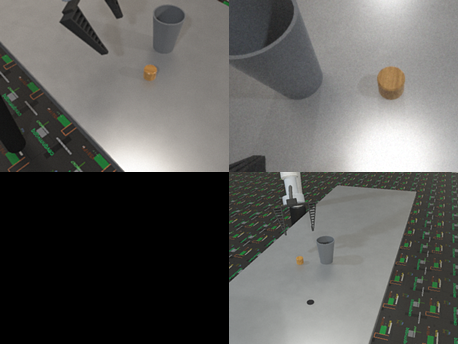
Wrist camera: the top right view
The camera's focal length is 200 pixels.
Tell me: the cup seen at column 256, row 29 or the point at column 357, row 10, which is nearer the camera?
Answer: The cup seen at column 256, row 29.
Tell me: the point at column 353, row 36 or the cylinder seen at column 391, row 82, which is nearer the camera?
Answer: The cylinder seen at column 391, row 82.
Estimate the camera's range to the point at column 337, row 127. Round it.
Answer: Approximately 21 cm.
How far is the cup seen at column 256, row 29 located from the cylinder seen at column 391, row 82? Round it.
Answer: Approximately 13 cm.
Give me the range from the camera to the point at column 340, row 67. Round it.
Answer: Approximately 24 cm.
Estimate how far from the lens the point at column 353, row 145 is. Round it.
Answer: Approximately 19 cm.
